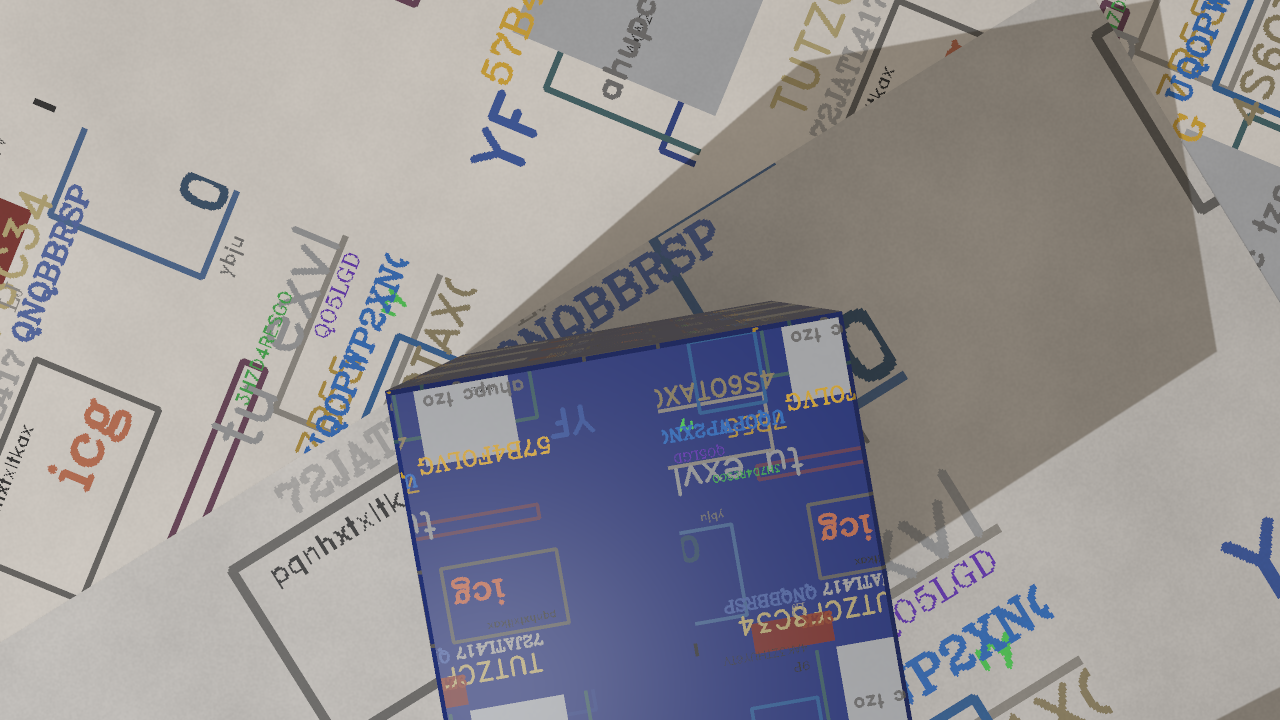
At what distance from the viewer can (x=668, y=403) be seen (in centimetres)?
38.5

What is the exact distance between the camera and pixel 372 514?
22.56 inches

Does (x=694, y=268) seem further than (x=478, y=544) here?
Yes

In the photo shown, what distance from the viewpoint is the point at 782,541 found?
385 millimetres

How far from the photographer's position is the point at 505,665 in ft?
1.266

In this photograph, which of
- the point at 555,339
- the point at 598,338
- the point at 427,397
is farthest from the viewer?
the point at 555,339

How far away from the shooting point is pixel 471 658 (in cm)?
38.6

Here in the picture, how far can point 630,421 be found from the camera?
1.262 feet

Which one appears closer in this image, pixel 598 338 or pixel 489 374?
pixel 489 374

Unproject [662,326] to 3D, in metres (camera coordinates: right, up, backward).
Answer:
(0.004, 0.007, -0.500)

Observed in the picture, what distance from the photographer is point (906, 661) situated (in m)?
0.575

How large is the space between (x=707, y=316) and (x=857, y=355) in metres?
0.064

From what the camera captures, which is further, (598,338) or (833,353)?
(598,338)

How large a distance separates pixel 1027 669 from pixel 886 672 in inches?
7.75

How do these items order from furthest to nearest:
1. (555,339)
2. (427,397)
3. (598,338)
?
(555,339) > (598,338) > (427,397)

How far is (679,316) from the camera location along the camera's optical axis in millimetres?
572

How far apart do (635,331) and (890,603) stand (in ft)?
0.411

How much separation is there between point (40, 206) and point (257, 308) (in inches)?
2.15

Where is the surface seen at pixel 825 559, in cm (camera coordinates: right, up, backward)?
(2.9, -3.1, -38.6)

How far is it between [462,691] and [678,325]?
119 millimetres

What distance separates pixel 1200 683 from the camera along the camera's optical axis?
0.575 m

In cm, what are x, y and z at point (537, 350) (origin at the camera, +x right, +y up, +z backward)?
(-2.0, 0.2, -48.0)
